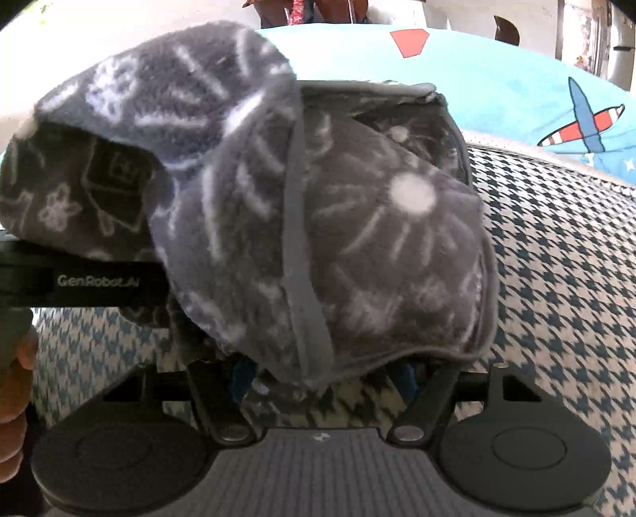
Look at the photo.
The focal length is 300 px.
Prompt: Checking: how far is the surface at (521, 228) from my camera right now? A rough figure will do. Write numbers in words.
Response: Eight inches

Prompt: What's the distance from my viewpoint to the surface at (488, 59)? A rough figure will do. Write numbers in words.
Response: Eleven inches

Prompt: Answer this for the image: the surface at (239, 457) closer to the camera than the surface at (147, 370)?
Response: Yep

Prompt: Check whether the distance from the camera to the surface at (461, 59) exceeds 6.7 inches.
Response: Yep

